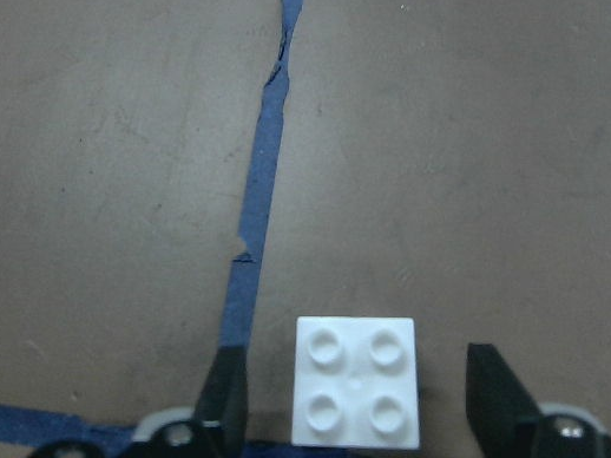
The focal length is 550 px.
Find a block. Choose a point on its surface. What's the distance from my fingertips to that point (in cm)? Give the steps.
Where the fingertips would meet: pixel (355, 372), depth ≈ 16.0 cm
Block: pixel (355, 375), depth ≈ 14.2 cm
Ahead = object depth − fingertip depth = 14.2 − 16.0 = -1.8 cm
Right of the fingertips ≈ -0.1 cm
Down from the fingertips ≈ -0.6 cm
Distance = √(ahead² + right² + down²) = √((-1.8)² + (-0.1)² + (-0.6)²) = 1.9 cm
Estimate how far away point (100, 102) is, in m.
0.219
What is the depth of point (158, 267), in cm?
18.4
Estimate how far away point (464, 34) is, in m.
0.214
